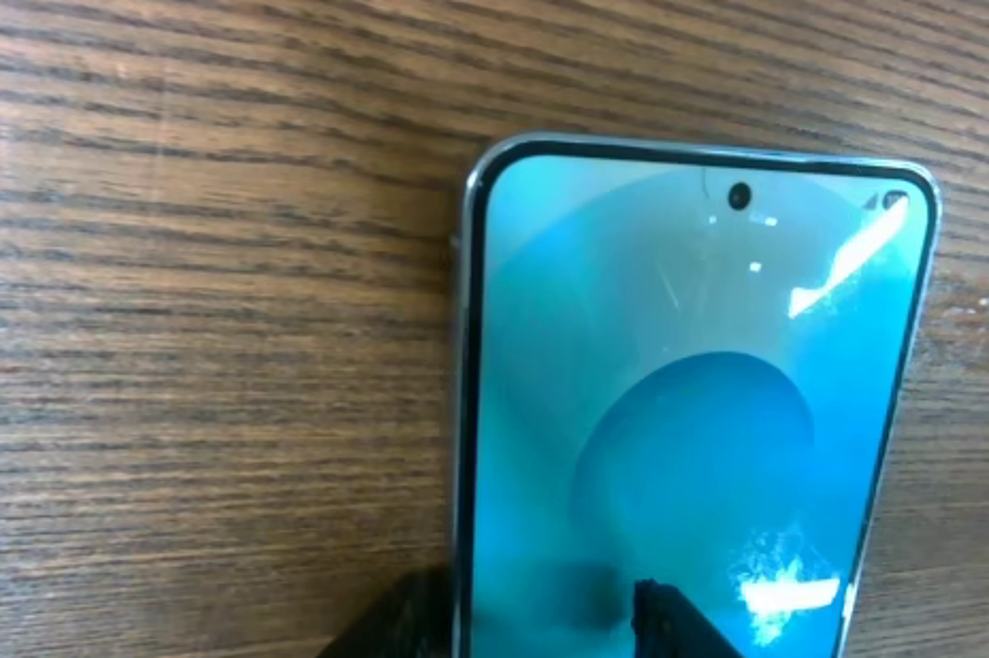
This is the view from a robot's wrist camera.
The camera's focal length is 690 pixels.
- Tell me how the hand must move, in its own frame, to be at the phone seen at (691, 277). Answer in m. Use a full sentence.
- The fingertips will meet the phone seen at (691, 277) after a gripper-frame move of 0.02 metres to the right, 0.04 metres up and 0.01 metres forward.
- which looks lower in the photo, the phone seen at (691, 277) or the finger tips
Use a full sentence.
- The finger tips are lower in the photo.
